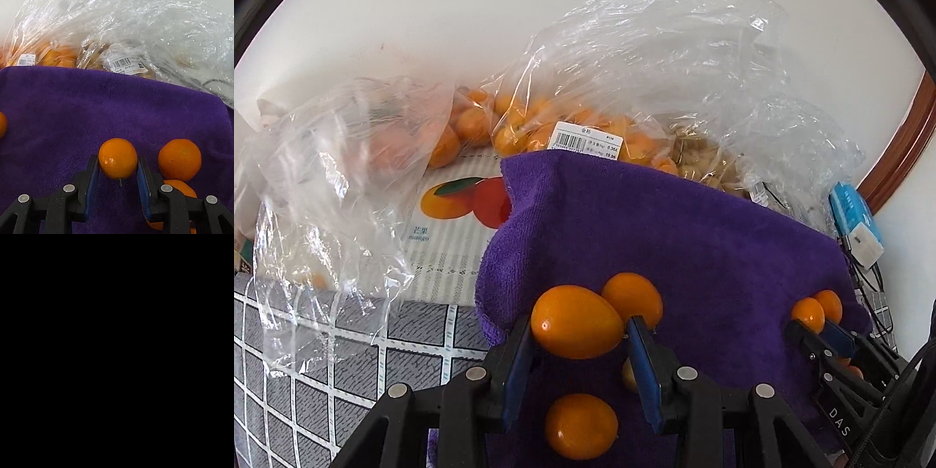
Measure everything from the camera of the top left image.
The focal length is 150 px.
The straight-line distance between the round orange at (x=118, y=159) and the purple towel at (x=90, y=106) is 9 cm.
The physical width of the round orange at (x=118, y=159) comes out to 3 cm.
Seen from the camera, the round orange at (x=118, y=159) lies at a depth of 10 cm.
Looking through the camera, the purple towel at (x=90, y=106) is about 18 cm away.
